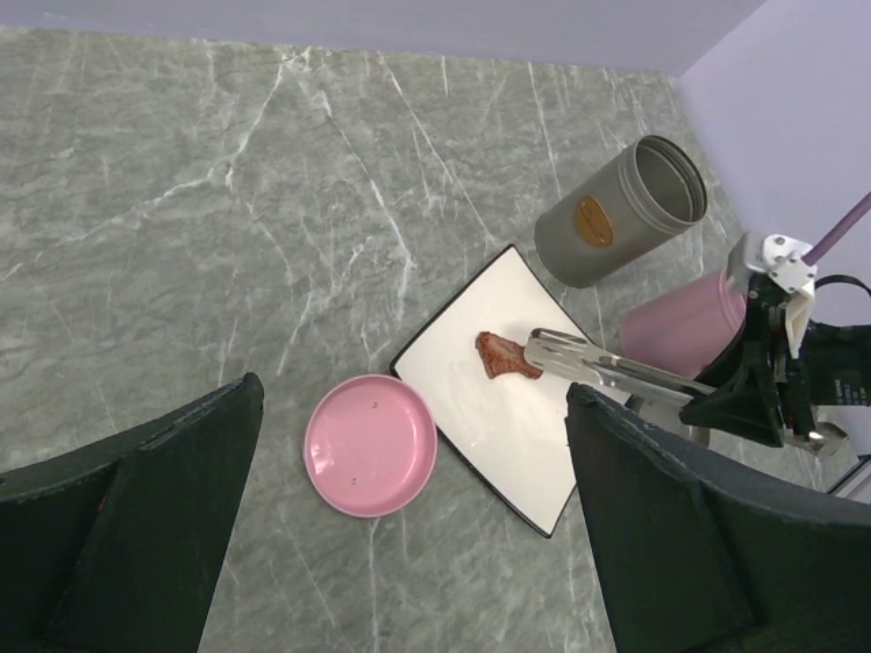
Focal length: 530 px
Query: how far from the grey cup are the gripper tips right now
[a] 150 cm [b] 99 cm [c] 43 cm [d] 65 cm
Result: c
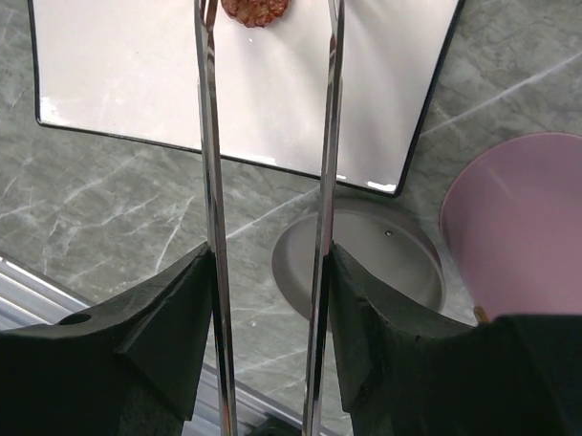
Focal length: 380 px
Query: how far from the pink cylinder are the gripper tips right now
[a] 37 cm [b] 12 cm [c] 25 cm [d] 17 cm
Result: b
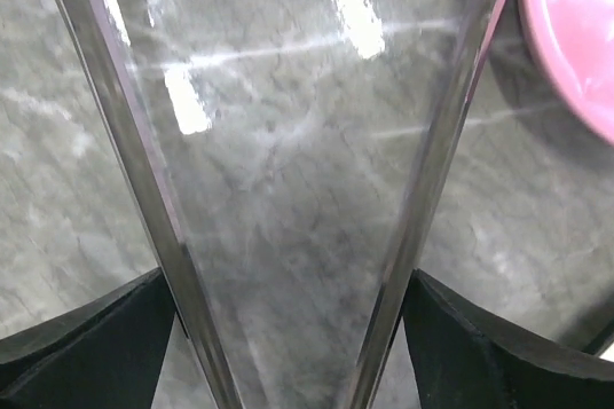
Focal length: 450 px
Query: how far from the pink lid are the gripper tips right now
[a] 5 cm [b] 3 cm [c] 12 cm [d] 1 cm
Result: c
